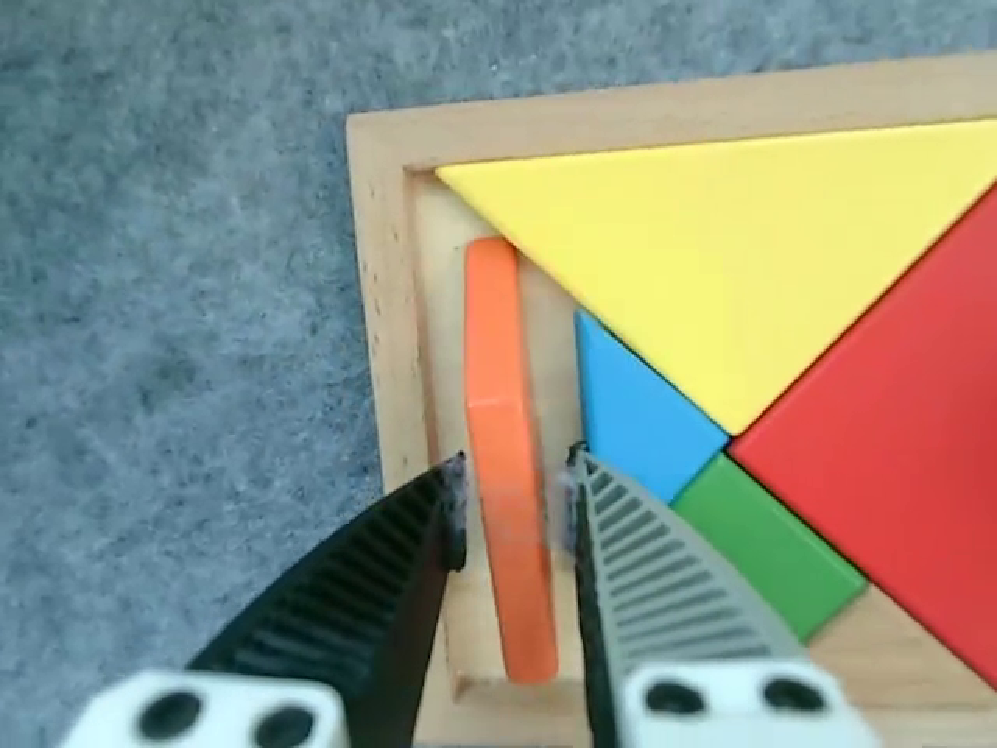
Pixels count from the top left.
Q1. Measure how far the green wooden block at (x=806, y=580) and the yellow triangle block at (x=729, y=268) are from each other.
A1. 57 millimetres

